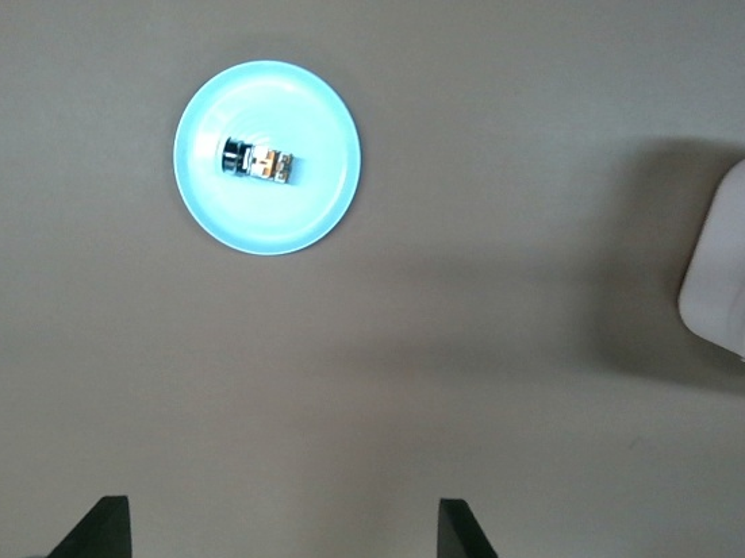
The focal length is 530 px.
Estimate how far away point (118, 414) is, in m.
0.61
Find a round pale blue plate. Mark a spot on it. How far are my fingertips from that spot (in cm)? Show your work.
Where the fingertips would meet: pixel (283, 528), depth ≈ 16.4 cm
Round pale blue plate: pixel (275, 104), depth ≈ 51.6 cm
Ahead = object depth − fingertip depth = 51.6 − 16.4 = 35.2 cm
Right of the fingertips ≈ -3.1 cm
Down from the fingertips ≈ -28.5 cm
Distance = √(ahead² + right² + down²) = √(35.2² + (-3.1)² + (-28.5)²) = 45.4 cm
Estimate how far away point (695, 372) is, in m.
0.59
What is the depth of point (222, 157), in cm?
52.0
